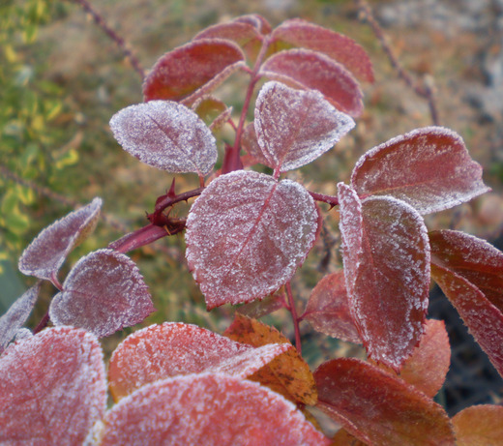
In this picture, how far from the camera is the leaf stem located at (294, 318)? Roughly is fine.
7 inches
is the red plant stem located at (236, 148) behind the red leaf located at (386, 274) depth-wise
yes
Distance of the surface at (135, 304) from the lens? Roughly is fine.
6 inches
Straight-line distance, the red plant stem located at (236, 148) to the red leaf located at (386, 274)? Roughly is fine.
2 inches
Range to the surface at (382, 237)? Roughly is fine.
6 inches
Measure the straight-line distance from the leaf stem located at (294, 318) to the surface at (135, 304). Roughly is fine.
2 inches
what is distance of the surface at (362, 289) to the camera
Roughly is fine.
6 inches
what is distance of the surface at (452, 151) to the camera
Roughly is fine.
6 inches
